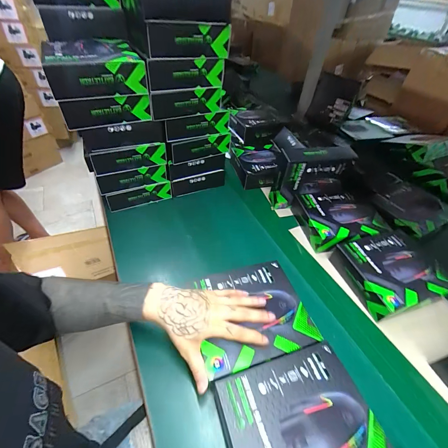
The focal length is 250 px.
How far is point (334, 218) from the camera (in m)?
0.586
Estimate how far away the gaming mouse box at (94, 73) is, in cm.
46.2
